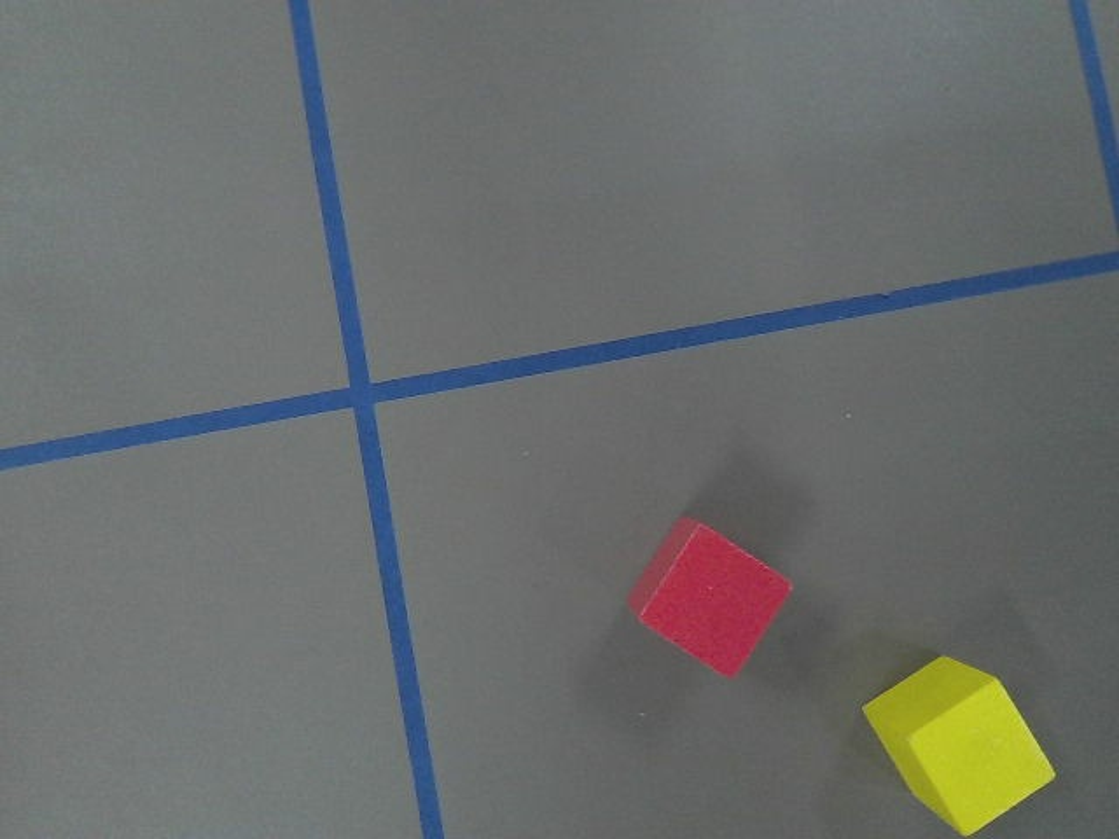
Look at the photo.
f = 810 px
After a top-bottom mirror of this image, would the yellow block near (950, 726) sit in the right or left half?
right
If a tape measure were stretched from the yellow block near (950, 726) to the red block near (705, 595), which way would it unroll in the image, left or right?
left
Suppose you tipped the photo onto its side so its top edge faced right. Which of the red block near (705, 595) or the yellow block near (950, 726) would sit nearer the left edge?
the yellow block
